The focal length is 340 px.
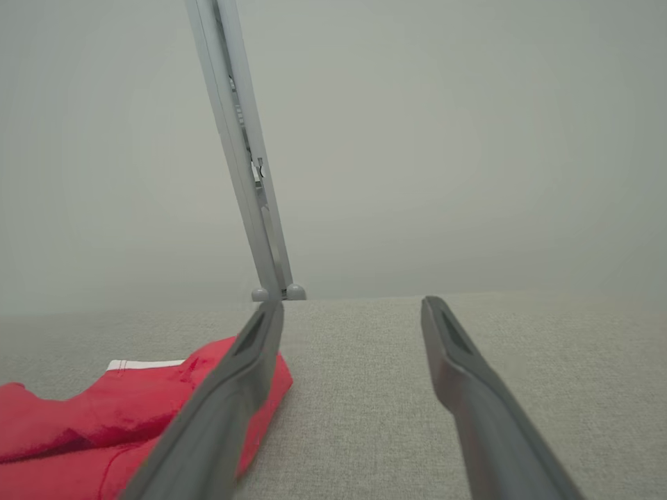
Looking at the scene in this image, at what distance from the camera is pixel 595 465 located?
0.598ft

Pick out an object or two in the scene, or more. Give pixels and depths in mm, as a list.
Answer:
- garment [78,431]: 180 mm

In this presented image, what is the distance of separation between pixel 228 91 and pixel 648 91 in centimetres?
64.4

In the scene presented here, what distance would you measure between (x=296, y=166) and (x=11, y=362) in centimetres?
47.1

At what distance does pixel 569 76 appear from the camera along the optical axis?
0.505 metres

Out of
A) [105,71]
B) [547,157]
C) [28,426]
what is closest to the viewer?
[28,426]

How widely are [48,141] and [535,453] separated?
879 millimetres

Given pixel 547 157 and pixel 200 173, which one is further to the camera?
pixel 200 173

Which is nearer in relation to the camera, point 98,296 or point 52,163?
point 52,163

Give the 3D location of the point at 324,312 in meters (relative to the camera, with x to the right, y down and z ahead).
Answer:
(-0.010, 0.073, 0.389)

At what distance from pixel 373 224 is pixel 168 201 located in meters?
0.400

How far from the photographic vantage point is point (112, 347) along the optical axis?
14.46 inches

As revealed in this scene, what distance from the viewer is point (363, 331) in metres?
0.340

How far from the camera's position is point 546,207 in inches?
22.97

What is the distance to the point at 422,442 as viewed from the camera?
0.212 meters

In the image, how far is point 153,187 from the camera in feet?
2.236

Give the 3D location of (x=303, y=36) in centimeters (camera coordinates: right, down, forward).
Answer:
(-4.5, -32.4, 54.9)

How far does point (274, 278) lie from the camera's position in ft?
2.409
